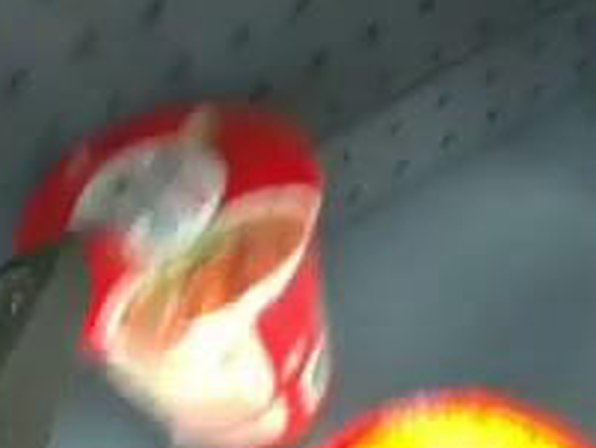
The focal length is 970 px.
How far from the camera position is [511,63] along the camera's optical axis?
1.385ft

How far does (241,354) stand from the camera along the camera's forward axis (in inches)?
11.86

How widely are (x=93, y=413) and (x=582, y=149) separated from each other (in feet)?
0.794

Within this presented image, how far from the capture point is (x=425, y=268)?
40.9 cm

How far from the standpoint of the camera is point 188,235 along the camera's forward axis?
30.8 cm

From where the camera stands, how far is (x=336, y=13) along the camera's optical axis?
0.358 meters

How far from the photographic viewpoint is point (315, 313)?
1.091ft

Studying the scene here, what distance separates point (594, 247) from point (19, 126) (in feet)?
0.752

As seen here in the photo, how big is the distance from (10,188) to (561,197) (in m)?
0.226

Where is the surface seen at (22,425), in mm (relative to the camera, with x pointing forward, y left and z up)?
(107, 30, -22)

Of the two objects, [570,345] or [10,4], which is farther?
[570,345]

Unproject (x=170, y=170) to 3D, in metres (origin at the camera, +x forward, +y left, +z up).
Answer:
(0.325, 0.040, 0.017)

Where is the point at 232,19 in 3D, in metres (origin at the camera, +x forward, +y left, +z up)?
(0.338, 0.021, 0.068)

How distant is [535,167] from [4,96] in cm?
23.0

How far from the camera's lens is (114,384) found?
0.403m

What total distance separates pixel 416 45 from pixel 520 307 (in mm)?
112

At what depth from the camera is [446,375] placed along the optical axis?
37.3cm

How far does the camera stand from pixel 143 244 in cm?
30.9

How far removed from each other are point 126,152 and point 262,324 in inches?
3.14
